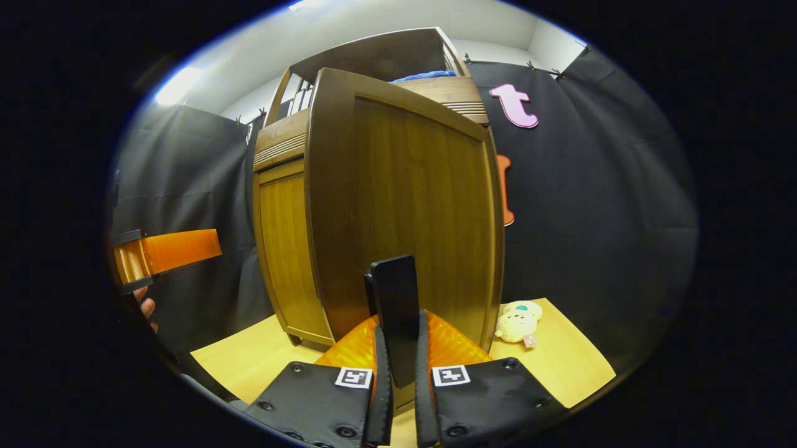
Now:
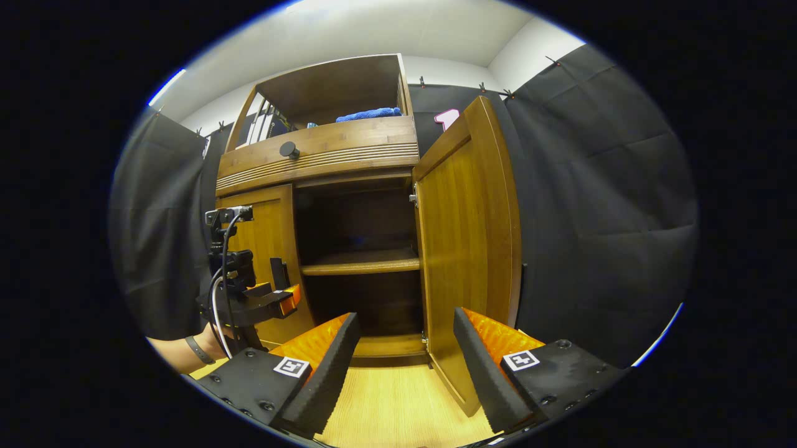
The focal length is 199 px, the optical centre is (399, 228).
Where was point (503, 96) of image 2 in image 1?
[553, 75]
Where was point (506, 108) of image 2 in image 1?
[560, 87]
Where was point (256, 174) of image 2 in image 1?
[295, 143]
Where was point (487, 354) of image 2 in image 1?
on the gripper
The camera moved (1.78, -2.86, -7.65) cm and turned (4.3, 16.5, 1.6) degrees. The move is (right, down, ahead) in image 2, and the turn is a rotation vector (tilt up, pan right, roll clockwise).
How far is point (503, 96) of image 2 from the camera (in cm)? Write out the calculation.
Same point in image 1: (553, 75)
Lens distortion: too large to triangulate
Depth by eye ≈ 88.9 cm
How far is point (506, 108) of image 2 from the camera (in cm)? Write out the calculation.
Same point in image 1: (560, 87)
Lens distortion: too large to triangulate
Depth by eye ≈ 85.8 cm
